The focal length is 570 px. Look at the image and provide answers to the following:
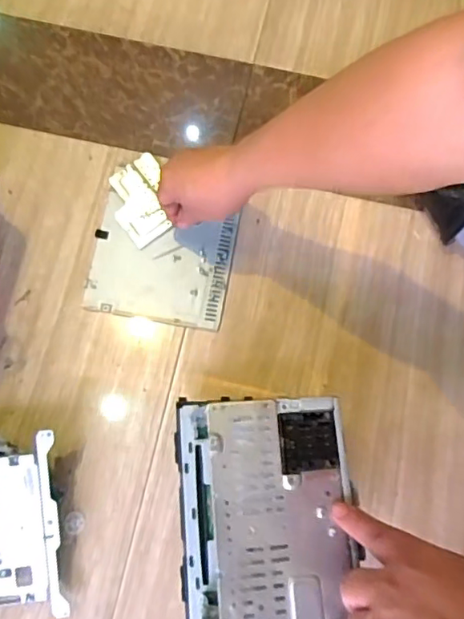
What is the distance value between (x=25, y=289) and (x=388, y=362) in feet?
1.371

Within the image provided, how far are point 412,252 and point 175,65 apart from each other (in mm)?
379

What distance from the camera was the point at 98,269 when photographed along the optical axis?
2.136 feet

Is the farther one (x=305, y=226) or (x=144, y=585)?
(x=305, y=226)

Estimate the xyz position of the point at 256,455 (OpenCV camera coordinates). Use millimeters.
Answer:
(17, 104, 407)

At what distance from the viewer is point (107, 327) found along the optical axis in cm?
63.5

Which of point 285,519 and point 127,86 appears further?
point 127,86

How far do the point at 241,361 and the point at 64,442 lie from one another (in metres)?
0.207

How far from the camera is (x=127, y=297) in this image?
64.3 centimetres

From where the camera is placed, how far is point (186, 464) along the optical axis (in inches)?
21.65

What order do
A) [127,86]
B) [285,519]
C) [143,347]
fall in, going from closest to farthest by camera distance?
1. [285,519]
2. [143,347]
3. [127,86]

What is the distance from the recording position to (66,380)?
62.1cm

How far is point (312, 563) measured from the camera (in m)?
0.396

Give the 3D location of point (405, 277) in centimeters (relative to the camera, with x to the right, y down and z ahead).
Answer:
(19.9, -3.7, 64.7)

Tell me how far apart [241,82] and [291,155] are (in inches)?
13.53

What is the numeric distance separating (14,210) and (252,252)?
11.28 inches

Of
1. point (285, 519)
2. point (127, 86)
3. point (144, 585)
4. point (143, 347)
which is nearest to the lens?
point (285, 519)

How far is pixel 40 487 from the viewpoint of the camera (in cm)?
53.8

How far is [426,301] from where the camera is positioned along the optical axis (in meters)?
0.642

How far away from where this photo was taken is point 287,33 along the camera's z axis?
0.723m

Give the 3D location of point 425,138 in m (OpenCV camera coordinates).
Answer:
(0.112, -0.099, 0.325)

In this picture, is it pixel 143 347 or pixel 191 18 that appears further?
pixel 191 18

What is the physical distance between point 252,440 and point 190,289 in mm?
271
